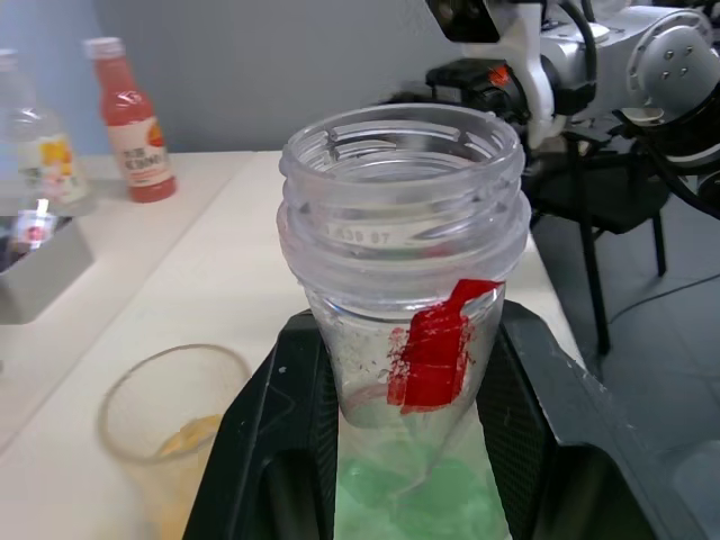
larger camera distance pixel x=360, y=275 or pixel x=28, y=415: Pixel x=28, y=415.
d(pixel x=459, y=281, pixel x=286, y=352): 3 cm.
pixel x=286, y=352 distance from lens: 7 cm.
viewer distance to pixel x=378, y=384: 7 cm.
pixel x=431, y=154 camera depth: 8 cm.
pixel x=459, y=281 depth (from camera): 6 cm.
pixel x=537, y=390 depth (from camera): 6 cm.
